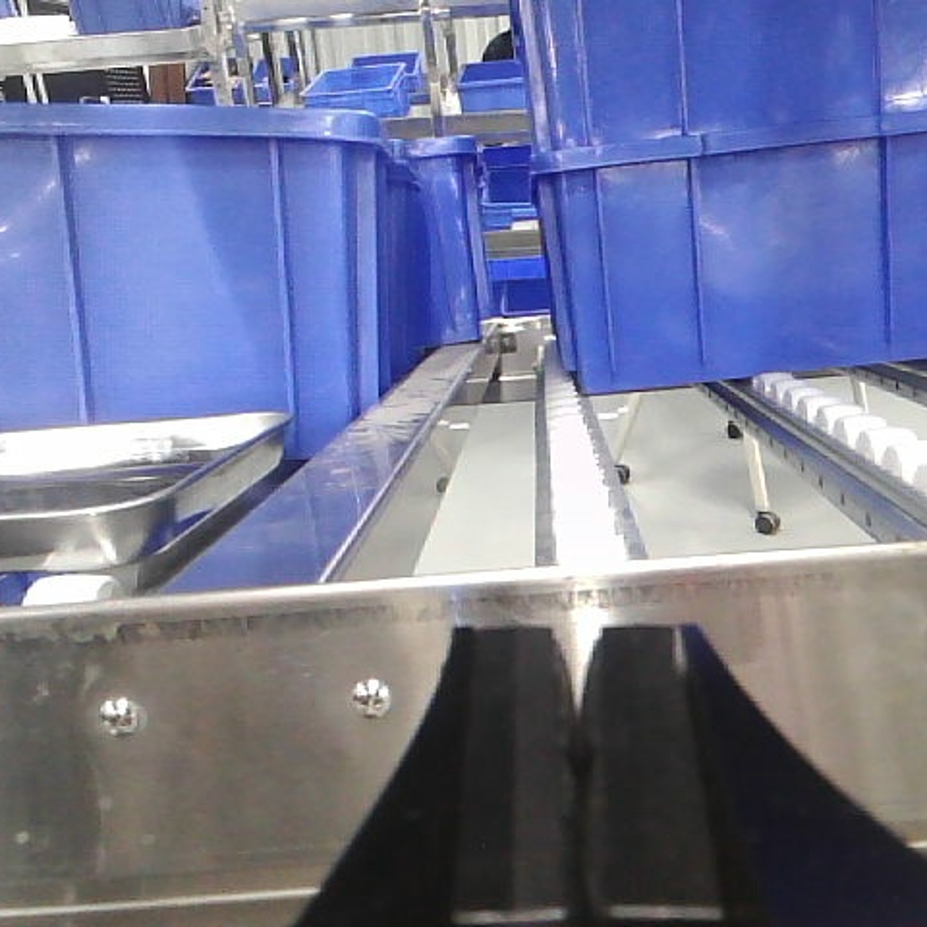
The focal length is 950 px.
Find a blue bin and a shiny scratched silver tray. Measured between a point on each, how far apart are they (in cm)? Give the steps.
Blue bin: at (151, 261), depth ≈ 47.2 cm
Shiny scratched silver tray: at (168, 462), depth ≈ 44.8 cm
Offset in the image plane ≈ 10.0 cm
Depth offset = 47.2 - 44.8 = 2.4 cm
Total distance = √(offset in the image plane² + depth offset²) = √(10.0² + 2.4²) = 10.3 cm
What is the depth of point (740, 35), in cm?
65.5
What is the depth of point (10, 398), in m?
0.48
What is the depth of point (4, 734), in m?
0.21
